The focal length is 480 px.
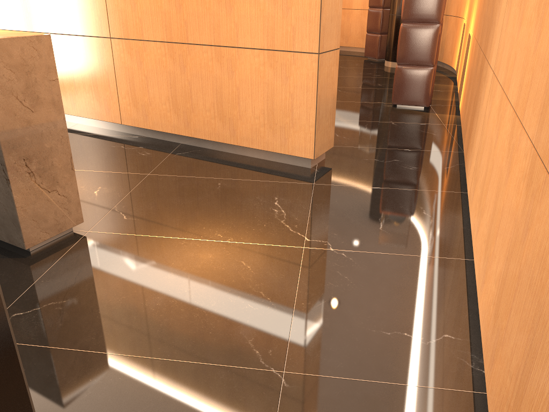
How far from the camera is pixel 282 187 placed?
3.61 meters

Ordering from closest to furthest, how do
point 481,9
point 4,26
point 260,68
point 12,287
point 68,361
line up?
point 68,361, point 12,287, point 260,68, point 481,9, point 4,26

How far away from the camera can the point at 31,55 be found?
7.92 feet

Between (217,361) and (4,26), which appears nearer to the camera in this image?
(217,361)

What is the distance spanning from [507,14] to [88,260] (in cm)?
264

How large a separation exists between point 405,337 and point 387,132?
10.8 ft

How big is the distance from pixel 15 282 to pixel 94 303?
495 mm

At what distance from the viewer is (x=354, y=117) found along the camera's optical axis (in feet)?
18.3

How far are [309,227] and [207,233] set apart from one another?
25.2 inches

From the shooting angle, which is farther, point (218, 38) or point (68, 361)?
point (218, 38)

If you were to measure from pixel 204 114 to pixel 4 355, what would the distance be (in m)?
3.46

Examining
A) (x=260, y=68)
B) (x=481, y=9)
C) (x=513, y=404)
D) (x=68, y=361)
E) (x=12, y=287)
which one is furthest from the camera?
(x=481, y=9)

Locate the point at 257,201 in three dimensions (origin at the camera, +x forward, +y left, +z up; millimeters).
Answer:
(3371, 120, 32)

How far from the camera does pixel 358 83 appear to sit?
7.57 m

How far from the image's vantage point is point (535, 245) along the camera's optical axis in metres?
1.29

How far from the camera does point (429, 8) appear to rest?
549 centimetres

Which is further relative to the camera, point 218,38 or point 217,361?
point 218,38

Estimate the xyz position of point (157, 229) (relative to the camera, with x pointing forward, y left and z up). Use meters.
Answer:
(2.96, 0.73, -0.15)

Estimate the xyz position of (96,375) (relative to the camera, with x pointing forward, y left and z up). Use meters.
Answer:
(1.85, 0.70, -0.66)

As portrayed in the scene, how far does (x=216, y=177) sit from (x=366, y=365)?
2216mm

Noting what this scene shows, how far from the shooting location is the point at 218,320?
216 centimetres

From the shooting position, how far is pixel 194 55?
13.4 ft

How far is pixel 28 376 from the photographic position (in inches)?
72.7
